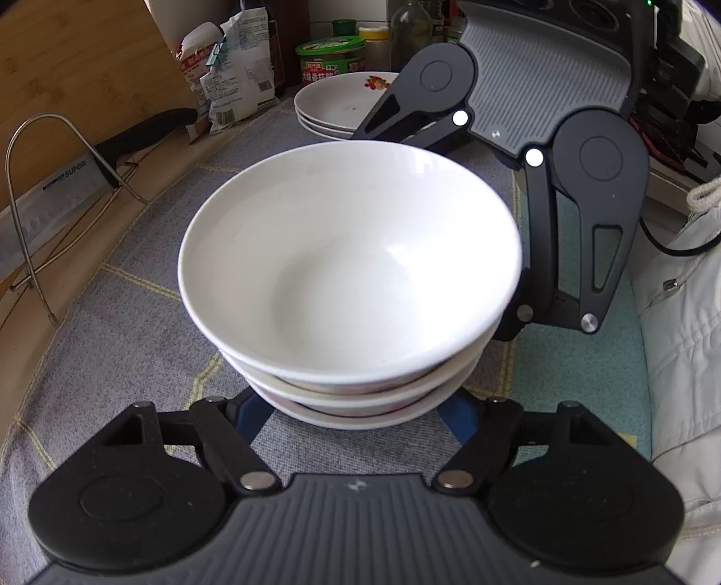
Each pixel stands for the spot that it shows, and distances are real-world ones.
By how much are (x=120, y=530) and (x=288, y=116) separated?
1.409ft

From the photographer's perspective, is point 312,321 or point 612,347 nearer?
point 312,321

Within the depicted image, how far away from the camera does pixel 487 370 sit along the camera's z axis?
167mm

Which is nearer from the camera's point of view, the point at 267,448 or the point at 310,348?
the point at 310,348

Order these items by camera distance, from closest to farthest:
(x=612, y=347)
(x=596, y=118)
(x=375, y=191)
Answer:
(x=596, y=118) → (x=375, y=191) → (x=612, y=347)

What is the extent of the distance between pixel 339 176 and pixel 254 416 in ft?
0.329

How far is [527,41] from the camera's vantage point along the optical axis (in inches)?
3.75

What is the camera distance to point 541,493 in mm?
50

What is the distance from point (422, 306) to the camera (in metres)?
0.135

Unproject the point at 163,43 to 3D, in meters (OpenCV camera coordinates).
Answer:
(-0.215, -0.287, 0.241)

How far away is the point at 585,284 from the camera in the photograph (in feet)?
0.333

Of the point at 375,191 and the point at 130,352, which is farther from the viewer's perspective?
the point at 130,352

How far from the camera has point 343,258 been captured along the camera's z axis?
5.89 inches

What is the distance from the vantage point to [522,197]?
0.848 feet

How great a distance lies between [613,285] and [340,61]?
43.9 centimetres

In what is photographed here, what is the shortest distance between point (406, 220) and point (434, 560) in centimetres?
12.5

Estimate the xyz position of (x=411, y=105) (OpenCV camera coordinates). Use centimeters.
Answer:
(2.5, -9.4, 14.1)

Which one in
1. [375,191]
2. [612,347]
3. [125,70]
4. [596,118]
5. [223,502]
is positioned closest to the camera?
[223,502]

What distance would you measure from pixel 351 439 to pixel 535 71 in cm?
18.2

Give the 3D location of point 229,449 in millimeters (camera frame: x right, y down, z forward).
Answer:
(-31, 35, 71)

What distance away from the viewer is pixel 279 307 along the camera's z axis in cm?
13.0

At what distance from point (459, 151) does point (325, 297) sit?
24.8 centimetres

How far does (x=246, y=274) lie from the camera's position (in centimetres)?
12.1
